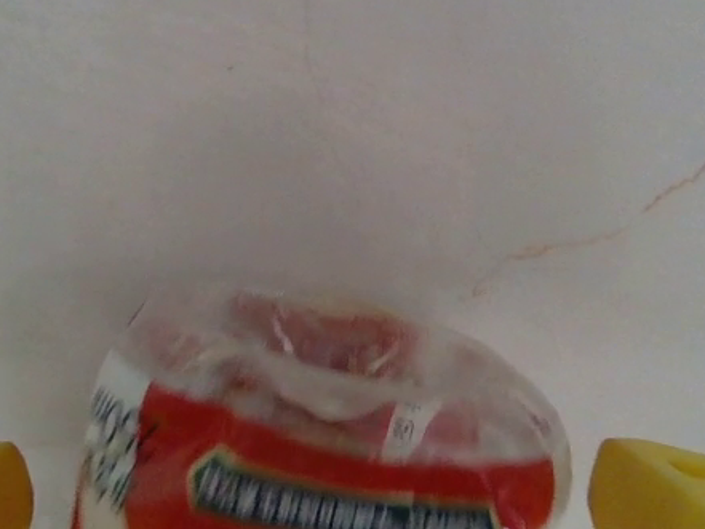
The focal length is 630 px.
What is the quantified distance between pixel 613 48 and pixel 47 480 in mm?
132

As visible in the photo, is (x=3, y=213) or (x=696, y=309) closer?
(x=3, y=213)

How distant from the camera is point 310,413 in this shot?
0.217 ft

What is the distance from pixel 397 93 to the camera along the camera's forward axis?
0.113m

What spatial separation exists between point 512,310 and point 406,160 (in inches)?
1.41

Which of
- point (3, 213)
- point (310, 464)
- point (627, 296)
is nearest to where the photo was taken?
point (310, 464)

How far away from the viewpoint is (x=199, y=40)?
10.5 centimetres

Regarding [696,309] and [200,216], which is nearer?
[200,216]

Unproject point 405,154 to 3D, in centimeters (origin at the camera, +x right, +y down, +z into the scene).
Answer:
(0.9, -2.0, 11.5)

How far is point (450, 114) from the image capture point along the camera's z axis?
116 millimetres

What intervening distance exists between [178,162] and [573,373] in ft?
0.284

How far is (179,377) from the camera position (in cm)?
6.7

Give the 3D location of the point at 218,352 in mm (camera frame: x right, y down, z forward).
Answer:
(-15, 10, 71)

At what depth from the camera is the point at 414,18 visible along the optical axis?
0.366 ft

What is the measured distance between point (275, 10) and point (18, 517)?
9.1cm

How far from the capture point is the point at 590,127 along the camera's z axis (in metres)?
0.121

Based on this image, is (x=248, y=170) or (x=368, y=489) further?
(x=248, y=170)

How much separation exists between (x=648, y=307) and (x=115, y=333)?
103 millimetres

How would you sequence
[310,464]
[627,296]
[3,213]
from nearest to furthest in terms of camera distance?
[310,464] < [3,213] < [627,296]

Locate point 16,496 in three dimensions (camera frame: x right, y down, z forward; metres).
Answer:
(-0.049, 0.034, 0.089)

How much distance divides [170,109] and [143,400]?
5.9 centimetres

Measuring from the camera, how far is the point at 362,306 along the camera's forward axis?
11.6 centimetres

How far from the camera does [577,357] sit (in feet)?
0.422
